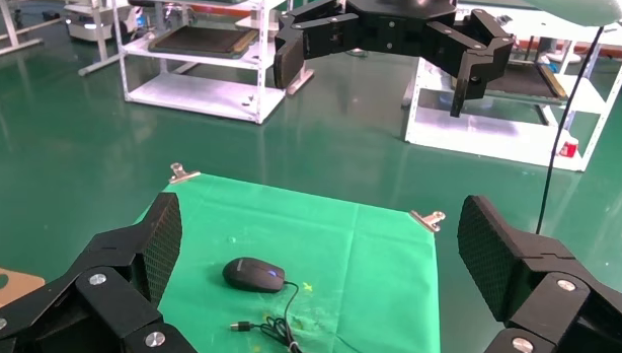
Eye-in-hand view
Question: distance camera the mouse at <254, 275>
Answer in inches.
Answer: about 29.2 in

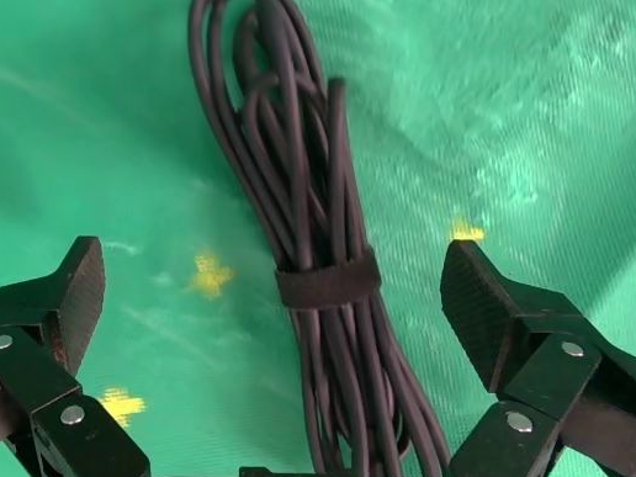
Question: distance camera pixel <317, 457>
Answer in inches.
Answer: about 7.0 in

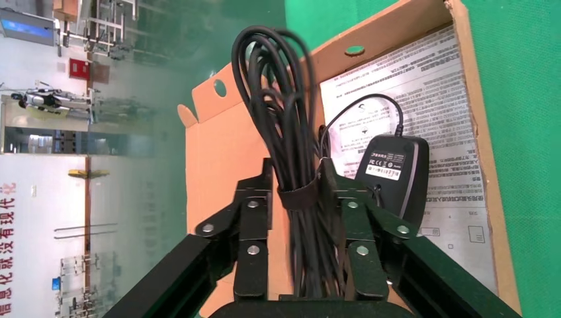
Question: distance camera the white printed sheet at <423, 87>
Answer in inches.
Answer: about 8.8 in

